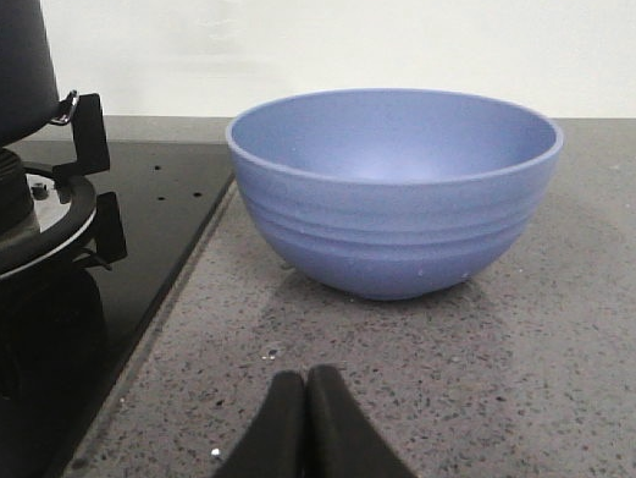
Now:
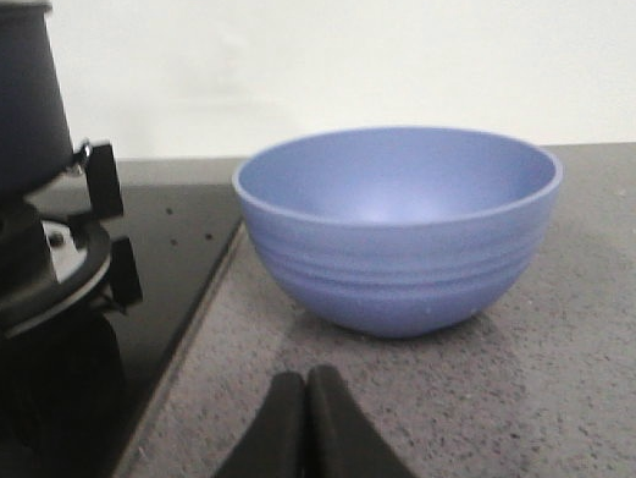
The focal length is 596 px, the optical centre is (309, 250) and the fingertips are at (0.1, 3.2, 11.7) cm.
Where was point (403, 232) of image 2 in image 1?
[399, 192]
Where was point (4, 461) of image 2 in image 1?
out of view
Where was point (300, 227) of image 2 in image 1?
[294, 184]
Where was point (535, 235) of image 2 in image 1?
[533, 200]
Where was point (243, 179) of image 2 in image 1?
[236, 134]
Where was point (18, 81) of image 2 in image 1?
[3, 23]
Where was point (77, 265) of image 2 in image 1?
[60, 217]
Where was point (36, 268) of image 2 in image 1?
[17, 218]
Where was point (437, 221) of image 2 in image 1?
[435, 182]
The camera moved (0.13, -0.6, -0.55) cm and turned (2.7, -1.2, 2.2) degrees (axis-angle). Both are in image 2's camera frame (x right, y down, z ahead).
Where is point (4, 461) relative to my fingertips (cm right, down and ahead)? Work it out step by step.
Same point in image 1: out of view, so can't triangulate
Depth: about 21.7 cm
Right of the camera = (x - centre x) * depth / focal length = (4 - 309) * 21.7 / 596 = -11.1 cm
Down from the camera = (y - centre y) * depth / focal length = (461 - 250) * 21.7 / 596 = 7.7 cm
Offset = (right, down, depth) - fingertips = (-11.1, 7.7, 21.7) - (0.1, 3.2, 11.7) = (-11.2, 4.5, 10.0) cm
Would the fingertips close on that exact spot? no
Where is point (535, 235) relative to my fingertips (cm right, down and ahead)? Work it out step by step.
Same point in image 1: (533, 200)
Lens distortion: small
With the camera's turn undone = (533, 200) rotated by (-2.7, 1.2, -2.2) degrees = (545, 219)
Shift in y = 219 - 235 = -16 px
Pixels from centre = 219 - 250 = -31 px
Depth = (focal length * move down - pixels from centre * move ahead) / shift = (596 * (-0.6) - (-31) * (-0.55)) / (-16) = (-357.6 - 17.05) / (-16) = -374.65 / (-16) = 23.4 cm
Right of the camera = (x - centre x) * depth / focal length = (535 - 309) * 23.4 / 596 = 8.9 cm
Down from the camera = (y - centre y) * depth / focal length = (235 - 250) * 23.4 / 596 = -0.6 cm
Offset = (right, down, depth) - fingertips = (8.9, -0.6, 23.4) - (0.1, 3.2, 11.7) = (8.8, -3.8, 11.7) cm
Would the fingertips close on that exact spot? no
